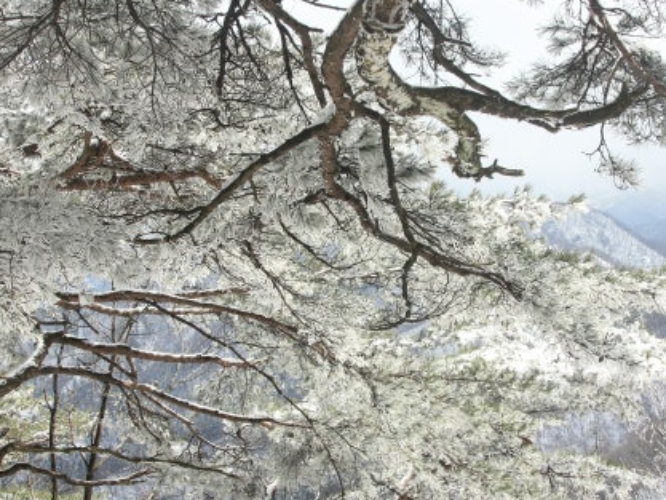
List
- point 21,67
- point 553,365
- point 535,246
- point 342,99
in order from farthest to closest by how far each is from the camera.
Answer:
point 553,365 → point 535,246 → point 21,67 → point 342,99

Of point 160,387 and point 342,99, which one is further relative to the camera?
point 160,387

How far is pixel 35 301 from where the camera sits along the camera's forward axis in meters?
2.00

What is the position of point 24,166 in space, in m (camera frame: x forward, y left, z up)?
(2.96, 1.45, 0.38)

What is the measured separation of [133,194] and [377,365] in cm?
184

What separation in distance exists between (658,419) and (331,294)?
2.87 meters

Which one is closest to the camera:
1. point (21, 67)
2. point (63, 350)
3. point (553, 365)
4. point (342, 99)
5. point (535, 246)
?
point (342, 99)

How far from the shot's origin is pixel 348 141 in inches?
90.7

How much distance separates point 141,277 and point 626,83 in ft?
8.35

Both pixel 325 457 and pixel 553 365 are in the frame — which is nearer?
pixel 325 457

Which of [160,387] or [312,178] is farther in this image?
[160,387]

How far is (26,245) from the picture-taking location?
6.49 feet

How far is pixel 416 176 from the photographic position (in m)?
2.40

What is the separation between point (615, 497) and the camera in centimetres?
626

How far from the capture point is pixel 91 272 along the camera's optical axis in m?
2.27

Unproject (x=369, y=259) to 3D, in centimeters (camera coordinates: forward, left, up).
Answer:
(351, -22, -6)

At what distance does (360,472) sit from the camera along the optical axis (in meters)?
3.99

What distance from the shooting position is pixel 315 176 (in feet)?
7.87

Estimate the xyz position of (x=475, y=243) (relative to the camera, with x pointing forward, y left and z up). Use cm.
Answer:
(276, -65, 3)

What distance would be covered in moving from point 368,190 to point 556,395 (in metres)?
3.91

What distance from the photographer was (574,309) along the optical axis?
254 cm

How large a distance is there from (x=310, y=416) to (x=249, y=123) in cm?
214

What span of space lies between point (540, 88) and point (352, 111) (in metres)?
1.95
